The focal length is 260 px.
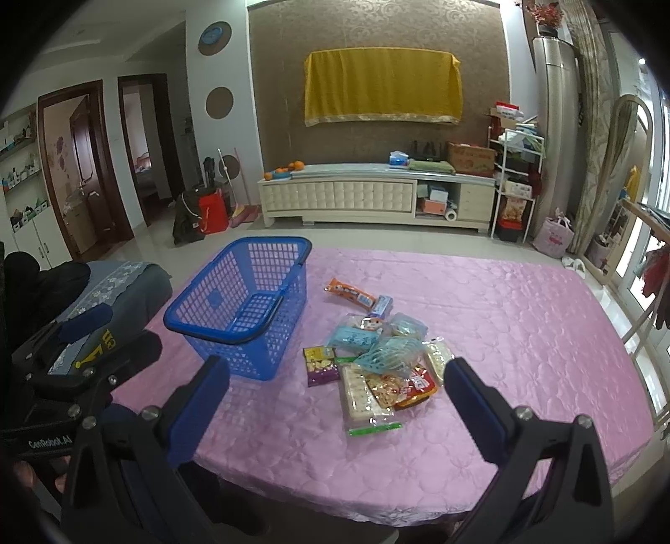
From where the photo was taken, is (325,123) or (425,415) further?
(325,123)

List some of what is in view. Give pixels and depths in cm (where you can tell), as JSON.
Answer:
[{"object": "clear cracker pack", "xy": [362, 402]}, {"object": "pink tablecloth", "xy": [503, 314], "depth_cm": 42.2}, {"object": "long orange packet", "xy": [350, 293], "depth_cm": 48.0}, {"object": "empty blue plastic basket", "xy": [243, 301], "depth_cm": 49.1}, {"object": "grey lace-trimmed cover", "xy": [122, 285]}, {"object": "purple packet", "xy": [320, 366], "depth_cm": 36.5}]

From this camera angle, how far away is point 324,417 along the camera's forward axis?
1.001 ft

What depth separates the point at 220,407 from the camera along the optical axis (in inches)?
12.13

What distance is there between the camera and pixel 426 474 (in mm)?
229

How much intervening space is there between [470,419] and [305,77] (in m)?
1.95

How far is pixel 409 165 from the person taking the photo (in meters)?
1.46

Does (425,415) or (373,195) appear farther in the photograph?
(373,195)

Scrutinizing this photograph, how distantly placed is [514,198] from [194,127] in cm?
253.4

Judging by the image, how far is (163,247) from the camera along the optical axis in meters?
1.75

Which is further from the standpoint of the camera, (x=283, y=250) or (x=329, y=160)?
(x=329, y=160)

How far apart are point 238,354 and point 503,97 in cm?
209.6

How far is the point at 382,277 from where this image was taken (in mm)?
543

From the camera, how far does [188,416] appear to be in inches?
2.68

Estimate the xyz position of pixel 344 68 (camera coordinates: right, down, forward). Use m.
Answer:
(0.060, -1.452, 1.277)

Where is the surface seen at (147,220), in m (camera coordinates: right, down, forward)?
(-2.191, -0.739, 2.327)

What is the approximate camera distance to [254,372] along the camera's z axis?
0.33 m

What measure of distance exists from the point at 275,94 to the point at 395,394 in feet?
6.71
